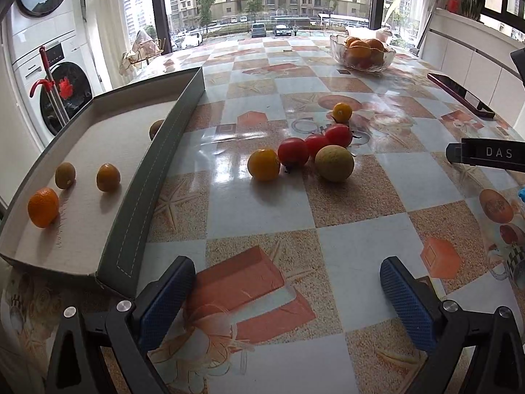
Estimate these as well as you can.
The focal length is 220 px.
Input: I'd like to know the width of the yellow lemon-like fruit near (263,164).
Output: 2.2 centimeters
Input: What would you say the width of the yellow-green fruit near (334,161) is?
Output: 2.7 centimeters
